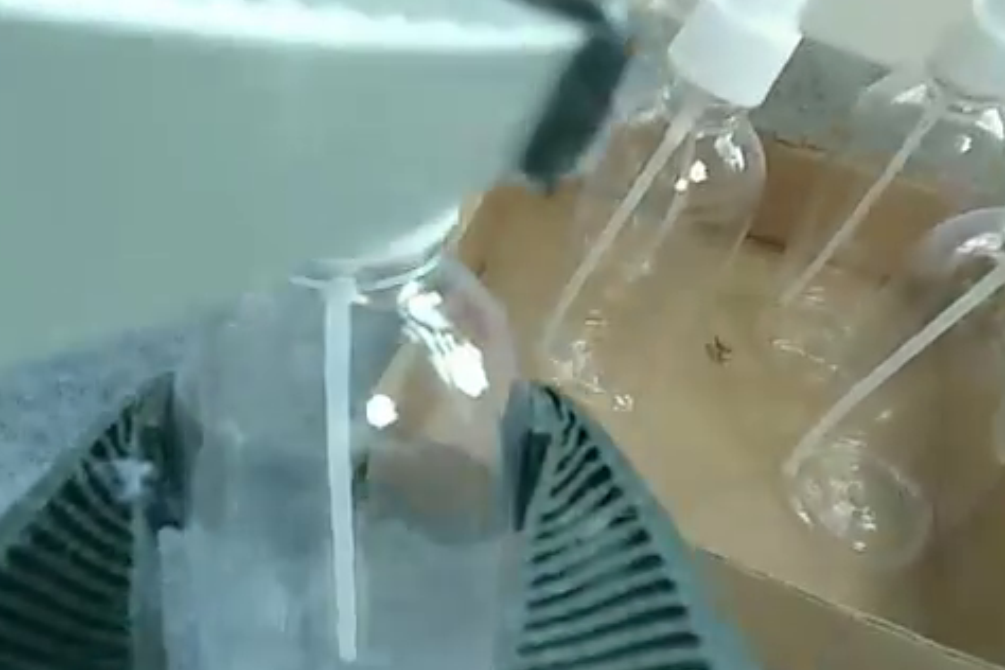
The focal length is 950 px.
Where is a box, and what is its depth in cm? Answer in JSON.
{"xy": [923, 643], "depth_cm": 19.3}
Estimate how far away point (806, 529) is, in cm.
25.1
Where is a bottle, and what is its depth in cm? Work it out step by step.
Position in the image: (668, 198)
Opposite edges: (645, 114), (761, 184)
Size in pixels = sqrt((761 - 645)**2 + (184 - 114)**2) = 135 px
Real size ~ 3.1 cm
Depth = focal length * real size / size in pixels = 950 * 3.1 / 135 = 21.8 cm
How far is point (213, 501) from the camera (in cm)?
11.0
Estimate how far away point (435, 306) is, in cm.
10.5
